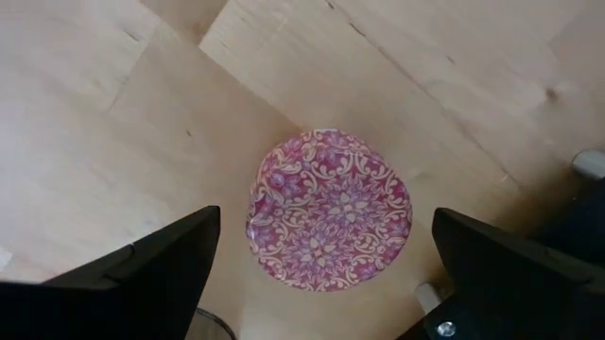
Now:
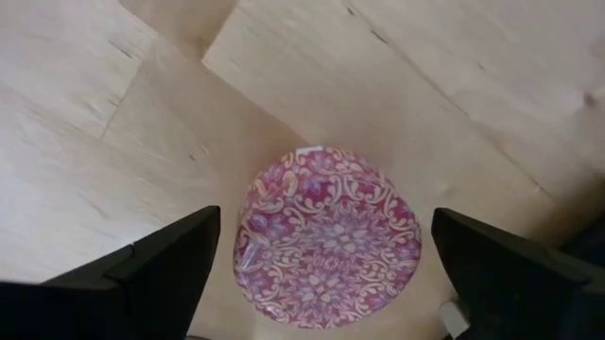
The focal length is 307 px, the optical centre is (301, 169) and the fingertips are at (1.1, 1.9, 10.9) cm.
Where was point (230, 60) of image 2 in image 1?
[224, 46]
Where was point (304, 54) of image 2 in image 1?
[290, 43]
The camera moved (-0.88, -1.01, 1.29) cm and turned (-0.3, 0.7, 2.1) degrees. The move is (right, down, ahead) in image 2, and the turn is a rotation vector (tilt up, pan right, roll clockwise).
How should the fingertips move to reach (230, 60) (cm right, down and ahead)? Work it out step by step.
Match in image 1: (224, 46)
Lens distortion: small
Corrected for the turn = (224, 46) rotated by (0.3, -0.7, -2.1) degrees = (215, 47)
Disparity in x = 215 − 230 = -15 px
Pixels from centre = 215 − 301 = -86 px
Depth = (focal length × move right − pixels from centre × move ahead) ÷ disparity = (307 × (-0.88) − (-86) × 1.29) ÷ (-15) = (-270.16 − (-110.94)) ÷ (-15) = -159.22 ÷ (-15) = 10.6 cm
Right of the camera = (x − centre x) × depth ÷ focal length = (230 − 301) × 10.6 ÷ 307 = -2.5 cm
Down from the camera = (y − centre y) × depth ÷ focal length = (60 − 169) × 10.6 ÷ 307 = -3.8 cm
Offset = (right, down, depth) − fingertips = (-2.5, -3.8, 10.6) − (1.1, 1.9, 10.9) = (-3.6, -5.7, -0.3) cm
If I closed now, would that point be between the fingertips? no
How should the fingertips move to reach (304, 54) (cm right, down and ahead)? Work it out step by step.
Match in image 1: (290, 43)
Lens distortion: small
Corrected for the turn = (290, 43) rotated by (0.3, -0.7, -2.1) degrees = (282, 42)
Disparity in x = 282 − 304 = -22 px
Pixels from centre = 282 − 301 = -19 px
Depth = (focal length × move right − pixels from centre × move ahead) ÷ disparity = (307 × (-0.88) − (-19) × 1.29) ÷ (-22) = (-270.16 − (-24.51)) ÷ (-22) = -245.65 ÷ (-22) = 11.2 cm
Right of the camera = (x − centre x) × depth ÷ focal length = (304 − 301) × 11.2 ÷ 307 = 0.1 cm
Down from the camera = (y − centre y) × depth ÷ focal length = (54 − 169) × 11.2 ÷ 307 = -4.2 cm
Offset = (right, down, depth) − fingertips = (0.1, -4.2, 11.2) − (1.1, 1.9, 10.9) = (-1.0, -6.1, 0.3) cm
If I closed now, would that point be between the fingertips? no
